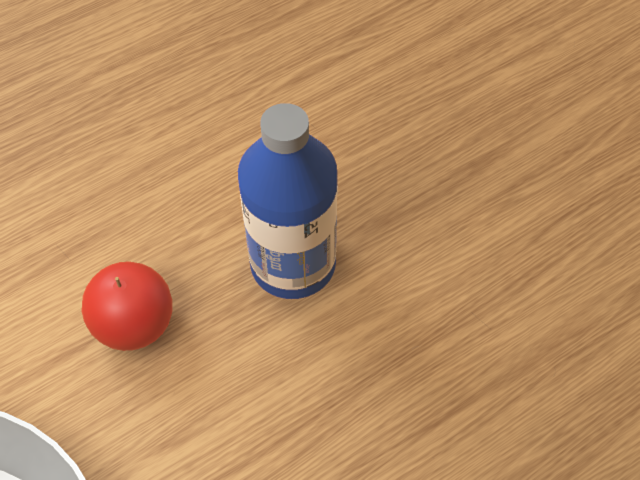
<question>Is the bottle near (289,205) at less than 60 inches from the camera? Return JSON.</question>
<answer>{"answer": true}</answer>
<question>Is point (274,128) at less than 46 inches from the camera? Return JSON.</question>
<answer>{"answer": true}</answer>
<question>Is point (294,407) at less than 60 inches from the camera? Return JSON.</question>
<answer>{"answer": true}</answer>
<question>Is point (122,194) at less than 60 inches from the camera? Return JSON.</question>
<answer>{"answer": true}</answer>
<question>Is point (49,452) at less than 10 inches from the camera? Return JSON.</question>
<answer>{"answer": false}</answer>
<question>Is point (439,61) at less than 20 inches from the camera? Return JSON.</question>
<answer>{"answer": false}</answer>
